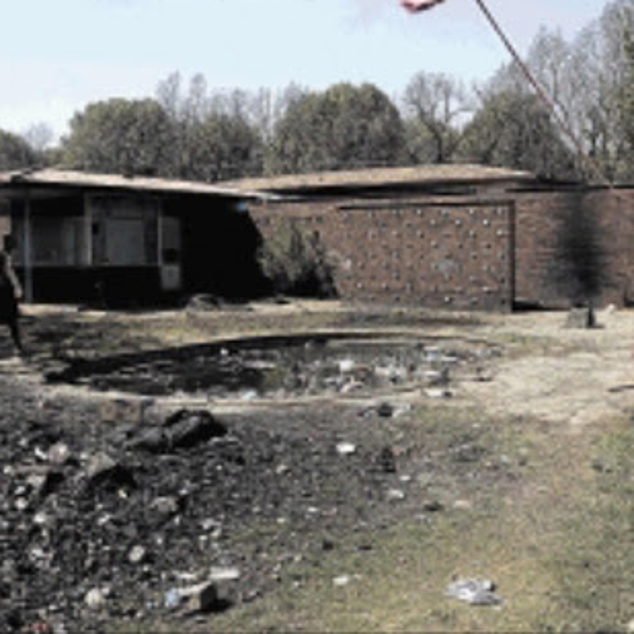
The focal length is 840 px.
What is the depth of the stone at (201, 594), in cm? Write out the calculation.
Edges: (183, 596), (218, 596)
Real size ≈ 16.6 cm
Size in pixels = 218 - 183 = 35 px
Distance from the camera = focal length · real size / size in pixels = 840 · 16.6 / 35 = 398.4 cm
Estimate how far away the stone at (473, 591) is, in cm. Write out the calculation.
Edges: (445, 591), (497, 591)
Real size ≈ 24.6 cm
Size in pixels = 497 - 445 = 52 px
Distance from the camera = focal length · real size / size in pixels = 840 · 24.6 / 52 = 397.4 cm
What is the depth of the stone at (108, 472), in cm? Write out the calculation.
Edges: (82, 477), (133, 477)
Real size ≈ 33.4 cm
Size in pixels = 133 - 82 = 51 px
Distance from the camera = focal length · real size / size in pixels = 840 · 33.4 / 51 = 550.1 cm
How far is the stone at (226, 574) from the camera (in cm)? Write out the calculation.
Edges: (208, 574), (241, 574)
Real size ≈ 17.0 cm
Size in pixels = 241 - 208 = 33 px
Distance from the camera = focal length · real size / size in pixels = 840 · 17.0 / 33 = 432.7 cm
